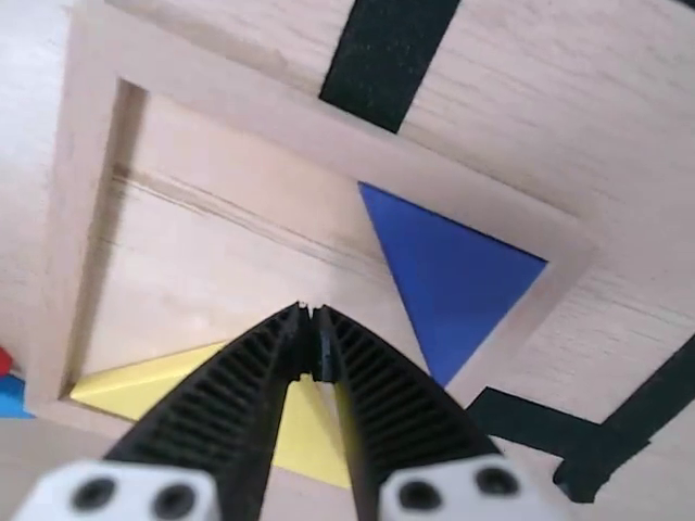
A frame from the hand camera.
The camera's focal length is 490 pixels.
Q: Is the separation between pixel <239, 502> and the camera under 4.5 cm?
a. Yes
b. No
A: b.
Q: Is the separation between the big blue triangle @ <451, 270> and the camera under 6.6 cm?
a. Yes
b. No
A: b.
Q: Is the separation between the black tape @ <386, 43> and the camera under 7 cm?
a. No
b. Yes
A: a.
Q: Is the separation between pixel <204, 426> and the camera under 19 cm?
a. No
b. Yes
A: b.
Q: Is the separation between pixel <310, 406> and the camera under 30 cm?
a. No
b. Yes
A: b.
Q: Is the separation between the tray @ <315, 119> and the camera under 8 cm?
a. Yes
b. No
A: b.
